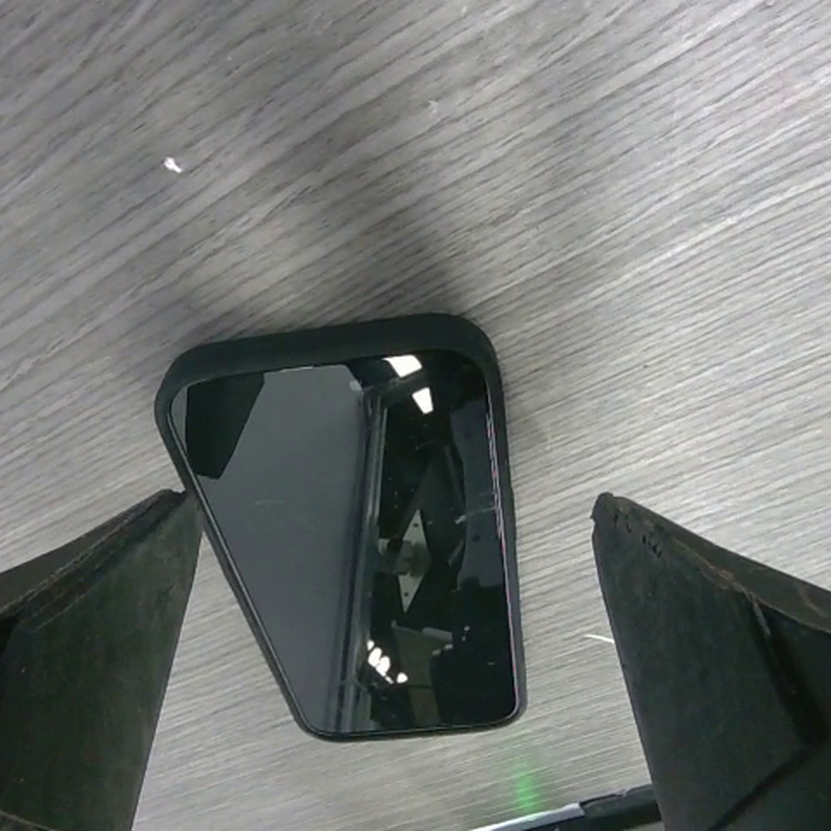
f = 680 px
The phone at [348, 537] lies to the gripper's left.
